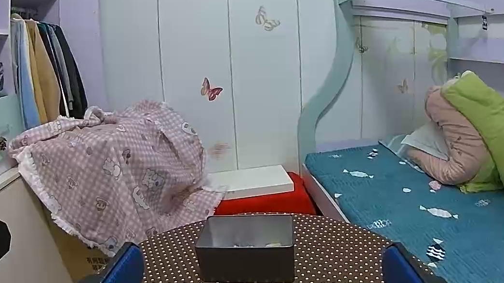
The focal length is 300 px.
- Would panning the wrist camera slightly left bring the teal cover @ (479, 234) nearer the image centre?
- no
- The teal cover @ (479, 234) would fall on which page of a book spread, right or left, if the image is printed as-is?
- right
